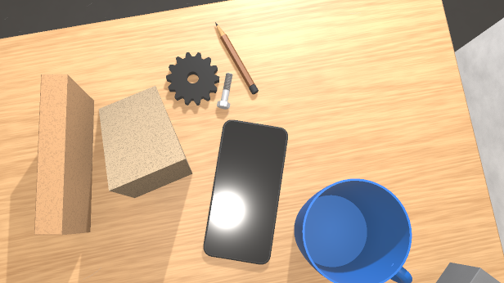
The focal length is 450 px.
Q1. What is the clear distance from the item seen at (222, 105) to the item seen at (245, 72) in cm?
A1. 0.9

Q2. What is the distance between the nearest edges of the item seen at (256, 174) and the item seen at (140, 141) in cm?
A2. 2.4

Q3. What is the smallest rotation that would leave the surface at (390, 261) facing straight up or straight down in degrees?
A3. 86

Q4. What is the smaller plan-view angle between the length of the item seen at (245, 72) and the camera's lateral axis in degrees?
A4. 61

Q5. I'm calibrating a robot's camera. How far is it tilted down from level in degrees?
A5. 79

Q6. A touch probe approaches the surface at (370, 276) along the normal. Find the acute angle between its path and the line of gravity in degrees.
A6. 86

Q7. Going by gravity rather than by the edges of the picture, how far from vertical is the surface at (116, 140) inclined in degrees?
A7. 42

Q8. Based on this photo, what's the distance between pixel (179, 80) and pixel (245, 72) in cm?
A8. 7.3

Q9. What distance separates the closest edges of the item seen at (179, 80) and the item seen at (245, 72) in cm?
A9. 2.0

